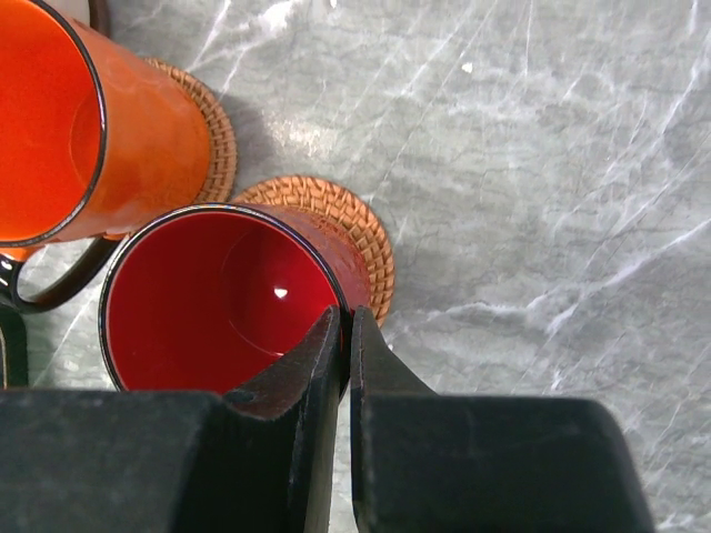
The red cup at (210, 301) is at a depth of 196 mm.
The woven coaster at (356, 229) sits 230 mm from the camera.
The range from the camera to the spot at pixel (674, 395) is 227 mm.
Between the orange cup at (66, 122) and the spot at pixel (130, 322), the greater distance from the camera belongs to the orange cup at (66, 122).
